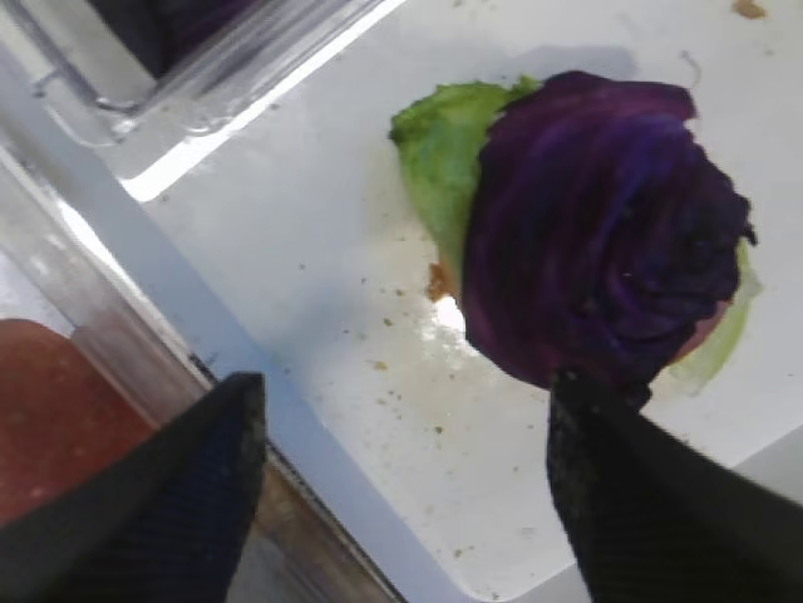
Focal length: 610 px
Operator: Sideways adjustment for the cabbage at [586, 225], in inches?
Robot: 2 to the right
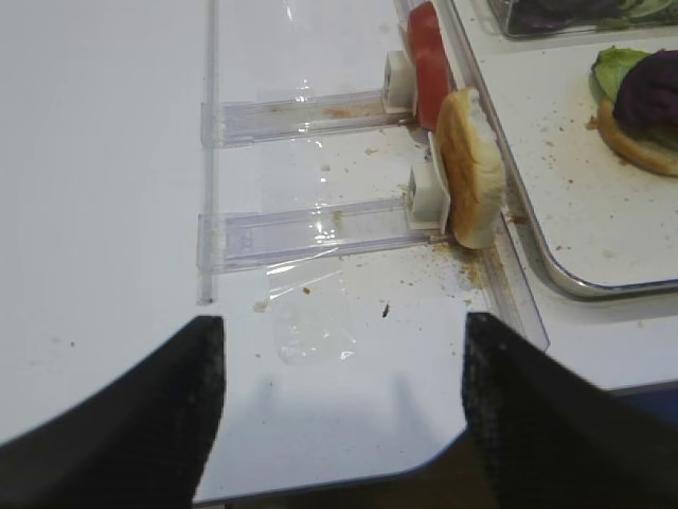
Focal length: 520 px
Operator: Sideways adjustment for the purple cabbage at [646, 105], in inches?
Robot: 7 to the right
